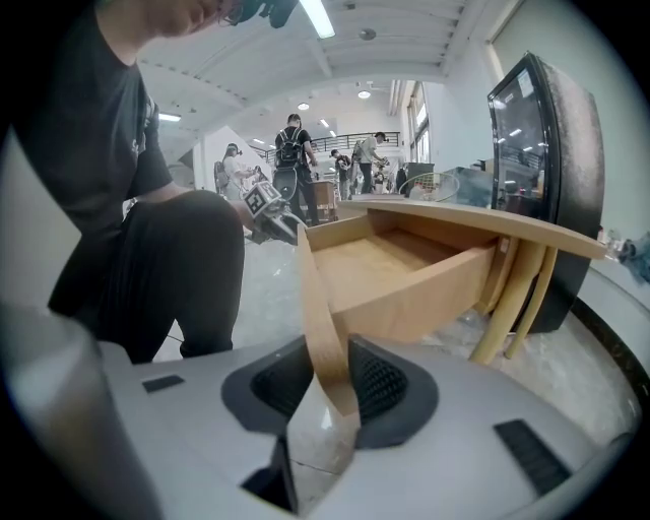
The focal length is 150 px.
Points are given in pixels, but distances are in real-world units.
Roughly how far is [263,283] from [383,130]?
27.142ft

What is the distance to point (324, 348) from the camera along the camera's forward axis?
0.273ft

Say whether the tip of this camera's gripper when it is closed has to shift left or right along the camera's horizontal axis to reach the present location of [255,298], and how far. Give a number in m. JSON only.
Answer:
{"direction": "left", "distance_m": 0.445}

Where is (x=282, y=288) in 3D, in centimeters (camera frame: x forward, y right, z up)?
(91.1, -29.8, -19.1)

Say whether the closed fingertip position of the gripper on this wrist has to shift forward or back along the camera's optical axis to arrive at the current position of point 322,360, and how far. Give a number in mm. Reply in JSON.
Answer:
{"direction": "back", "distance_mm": 24}

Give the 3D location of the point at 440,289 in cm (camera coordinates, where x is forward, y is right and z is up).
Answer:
(12.1, 10.0, -2.9)

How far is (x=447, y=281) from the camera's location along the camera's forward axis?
0.12 metres

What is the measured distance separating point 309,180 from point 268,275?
1.68 meters

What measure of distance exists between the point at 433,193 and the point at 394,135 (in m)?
6.46

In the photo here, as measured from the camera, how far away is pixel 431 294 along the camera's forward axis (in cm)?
12.0

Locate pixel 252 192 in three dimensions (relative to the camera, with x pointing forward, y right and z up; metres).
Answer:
(0.344, -0.199, 0.166)

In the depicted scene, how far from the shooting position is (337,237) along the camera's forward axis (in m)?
0.44

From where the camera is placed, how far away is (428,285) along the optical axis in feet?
0.39

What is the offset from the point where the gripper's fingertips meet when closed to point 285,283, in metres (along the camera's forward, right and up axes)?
(0.857, -0.287, -0.115)

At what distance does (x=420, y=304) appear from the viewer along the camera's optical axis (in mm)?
121

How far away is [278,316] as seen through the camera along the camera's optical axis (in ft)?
2.23

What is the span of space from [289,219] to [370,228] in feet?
0.76

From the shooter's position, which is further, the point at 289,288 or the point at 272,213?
the point at 289,288

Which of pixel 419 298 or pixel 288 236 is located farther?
pixel 288 236

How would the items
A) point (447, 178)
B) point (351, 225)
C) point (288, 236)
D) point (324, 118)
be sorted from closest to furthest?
1. point (288, 236)
2. point (351, 225)
3. point (447, 178)
4. point (324, 118)

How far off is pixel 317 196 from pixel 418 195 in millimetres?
1596

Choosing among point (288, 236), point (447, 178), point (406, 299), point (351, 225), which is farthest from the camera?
point (447, 178)

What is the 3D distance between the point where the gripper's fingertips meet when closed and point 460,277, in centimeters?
13.8

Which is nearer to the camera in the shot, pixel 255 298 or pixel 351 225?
pixel 351 225

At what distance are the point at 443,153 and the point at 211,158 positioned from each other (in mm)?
5792

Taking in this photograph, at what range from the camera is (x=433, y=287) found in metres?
0.12

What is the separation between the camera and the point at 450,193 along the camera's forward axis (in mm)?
1292
